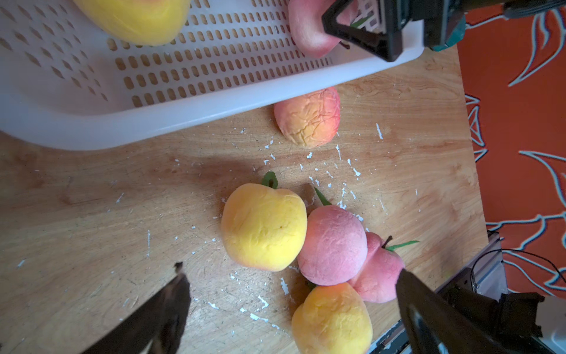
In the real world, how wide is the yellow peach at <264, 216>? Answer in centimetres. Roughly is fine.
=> approximately 7 cm
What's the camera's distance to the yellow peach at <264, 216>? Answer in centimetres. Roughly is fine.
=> approximately 16 cm
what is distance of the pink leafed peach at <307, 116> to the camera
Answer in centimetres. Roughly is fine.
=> approximately 20 cm
